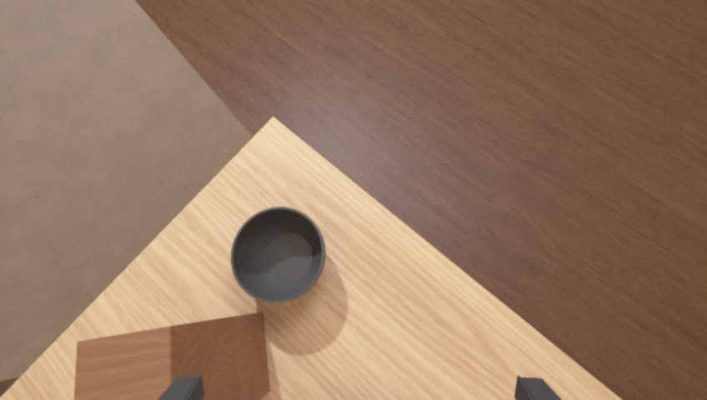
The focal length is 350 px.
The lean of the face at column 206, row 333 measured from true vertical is 0°.
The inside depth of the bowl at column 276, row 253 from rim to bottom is 0.041 m.
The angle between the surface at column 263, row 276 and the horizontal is 44°.
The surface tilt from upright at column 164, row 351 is 89°.
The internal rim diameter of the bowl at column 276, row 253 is 0.092 m.
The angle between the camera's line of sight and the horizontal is 74°.
